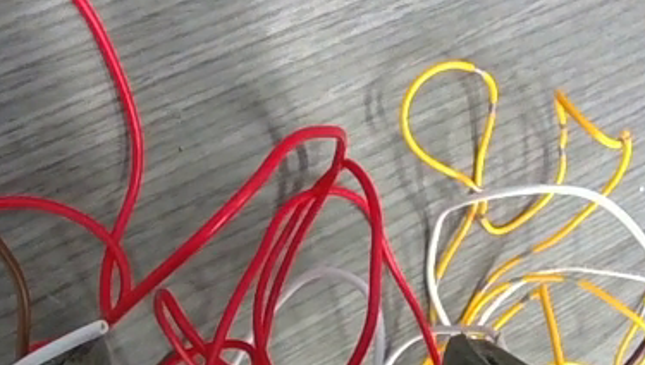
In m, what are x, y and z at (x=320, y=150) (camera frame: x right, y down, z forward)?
(-0.001, -0.006, 0.157)

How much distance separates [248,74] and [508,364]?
7.1 cm

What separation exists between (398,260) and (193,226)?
0.178 feet

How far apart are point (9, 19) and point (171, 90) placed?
0.097 ft

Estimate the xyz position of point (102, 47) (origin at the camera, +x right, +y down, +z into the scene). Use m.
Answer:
(-0.037, -0.023, 0.128)

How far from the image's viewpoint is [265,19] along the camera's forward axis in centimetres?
14.1

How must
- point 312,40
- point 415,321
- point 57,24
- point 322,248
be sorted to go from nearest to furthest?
point 57,24 < point 312,40 < point 322,248 < point 415,321

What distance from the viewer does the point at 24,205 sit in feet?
0.427

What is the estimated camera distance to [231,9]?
0.450ft

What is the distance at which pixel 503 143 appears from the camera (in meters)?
0.181

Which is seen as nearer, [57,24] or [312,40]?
[57,24]

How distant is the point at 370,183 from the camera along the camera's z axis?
164 millimetres

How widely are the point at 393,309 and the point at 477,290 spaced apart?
0.087 feet

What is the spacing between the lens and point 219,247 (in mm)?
154

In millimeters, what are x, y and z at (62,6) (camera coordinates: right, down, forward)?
(-42, -29, 123)

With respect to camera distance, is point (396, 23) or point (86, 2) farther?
point (396, 23)

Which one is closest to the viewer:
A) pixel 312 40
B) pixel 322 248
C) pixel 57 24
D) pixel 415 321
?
pixel 57 24

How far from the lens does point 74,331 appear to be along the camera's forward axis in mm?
137

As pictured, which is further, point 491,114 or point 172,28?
point 491,114

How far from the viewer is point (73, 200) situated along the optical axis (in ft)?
0.444

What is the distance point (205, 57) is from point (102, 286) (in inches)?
1.90

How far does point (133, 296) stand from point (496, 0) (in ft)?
0.323

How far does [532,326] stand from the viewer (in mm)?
214
